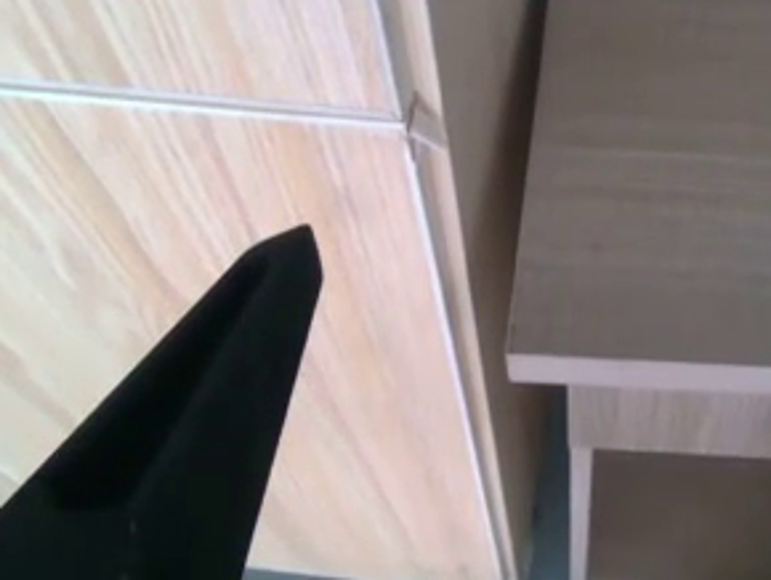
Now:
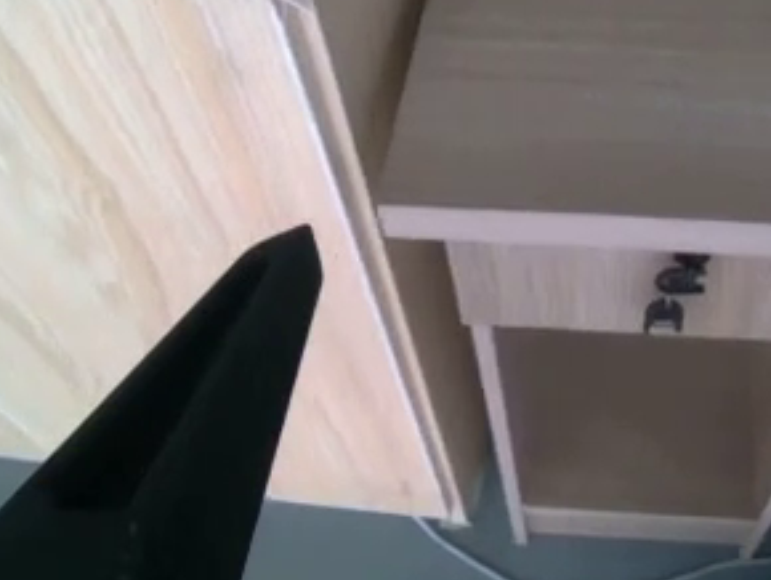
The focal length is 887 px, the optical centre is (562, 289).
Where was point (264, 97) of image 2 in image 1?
[379, 232]
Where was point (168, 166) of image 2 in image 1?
hidden
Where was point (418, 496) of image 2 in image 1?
[476, 575]
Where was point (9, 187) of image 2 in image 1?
[74, 305]
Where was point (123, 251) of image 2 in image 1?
hidden
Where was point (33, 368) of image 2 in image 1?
hidden
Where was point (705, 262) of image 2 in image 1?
out of view
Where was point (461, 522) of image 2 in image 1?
out of view
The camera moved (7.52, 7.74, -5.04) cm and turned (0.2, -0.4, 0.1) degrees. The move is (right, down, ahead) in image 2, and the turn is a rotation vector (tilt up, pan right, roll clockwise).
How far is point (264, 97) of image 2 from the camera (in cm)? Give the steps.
Same point in image 1: (379, 232)
Lens distortion: small
Corrected for the turn = (379, 232) rotated by (-0.2, 0.4, -0.1) degrees = (385, 236)
Shift in y = 236 - 97 = 139 px
Pixels from centre = 236 - 289 = -53 px
Depth = (focal length · move down - pixels from centre · move ahead) / shift = (887 · 7.74 - (-53) · (-5.04)) / 139 = (6865.38 - 267.12) / 139 = 6598.26 / 139 = 47.5 cm
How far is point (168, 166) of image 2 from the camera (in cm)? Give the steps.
Same point in image 1: hidden, so can't triangulate
Depth by eye ≈ 52.8 cm
